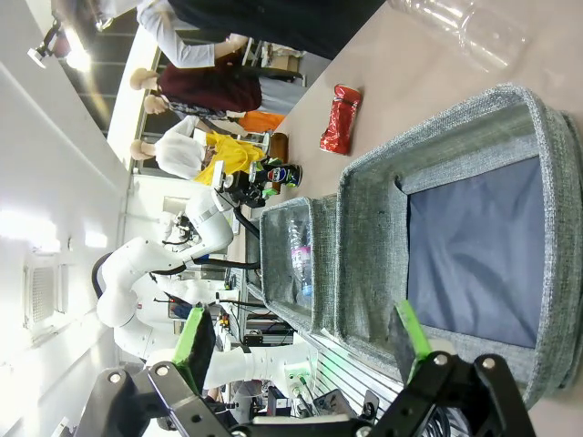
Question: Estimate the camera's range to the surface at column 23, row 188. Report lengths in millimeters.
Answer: About 2032 mm from the camera.

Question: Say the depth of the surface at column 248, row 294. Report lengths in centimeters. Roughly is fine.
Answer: Depth: 232 cm.

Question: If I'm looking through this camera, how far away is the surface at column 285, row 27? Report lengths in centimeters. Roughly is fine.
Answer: Its depth is about 67 cm.

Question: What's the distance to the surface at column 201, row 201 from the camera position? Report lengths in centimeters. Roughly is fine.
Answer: The depth is 93 cm.

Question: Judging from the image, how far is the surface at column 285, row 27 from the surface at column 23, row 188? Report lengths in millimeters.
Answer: About 2575 mm, straight-line.

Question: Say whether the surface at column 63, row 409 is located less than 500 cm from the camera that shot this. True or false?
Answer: true

